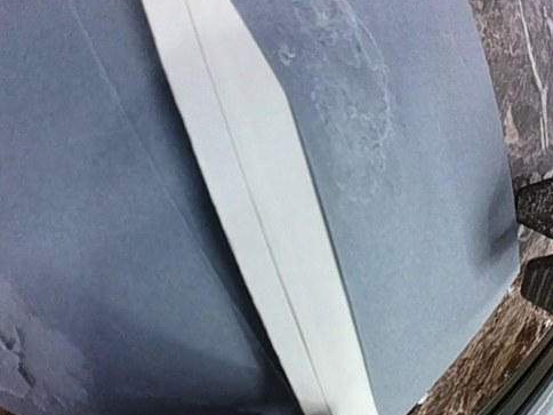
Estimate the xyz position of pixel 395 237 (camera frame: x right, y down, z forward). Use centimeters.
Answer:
(3.1, 0.8, 10.0)

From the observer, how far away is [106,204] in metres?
0.065

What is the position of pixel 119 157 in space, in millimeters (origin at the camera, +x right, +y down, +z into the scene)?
(-28, -9, 65)

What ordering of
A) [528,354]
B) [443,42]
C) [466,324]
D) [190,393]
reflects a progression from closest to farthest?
[190,393]
[443,42]
[466,324]
[528,354]

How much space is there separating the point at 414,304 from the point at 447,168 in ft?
0.137

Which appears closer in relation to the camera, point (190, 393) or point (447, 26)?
point (190, 393)

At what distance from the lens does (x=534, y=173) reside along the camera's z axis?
0.476ft

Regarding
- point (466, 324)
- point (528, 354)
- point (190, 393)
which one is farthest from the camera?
point (528, 354)

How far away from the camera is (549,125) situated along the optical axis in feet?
0.494

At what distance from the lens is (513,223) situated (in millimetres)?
139

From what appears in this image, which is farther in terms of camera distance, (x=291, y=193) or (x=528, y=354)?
(x=528, y=354)

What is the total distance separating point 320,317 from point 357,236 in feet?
0.069

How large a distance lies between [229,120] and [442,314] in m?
0.094

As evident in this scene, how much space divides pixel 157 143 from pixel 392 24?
0.067 meters

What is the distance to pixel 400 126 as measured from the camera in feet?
0.318

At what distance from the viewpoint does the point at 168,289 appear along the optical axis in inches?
2.82

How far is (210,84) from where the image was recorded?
69mm

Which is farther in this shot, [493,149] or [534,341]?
[534,341]

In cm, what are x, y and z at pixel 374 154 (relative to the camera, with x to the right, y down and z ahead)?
(2.4, -1.3, 9.2)

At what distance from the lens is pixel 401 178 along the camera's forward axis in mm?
99

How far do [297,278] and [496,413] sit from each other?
163 mm

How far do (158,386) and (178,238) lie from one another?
32mm

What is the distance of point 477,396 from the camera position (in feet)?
0.478
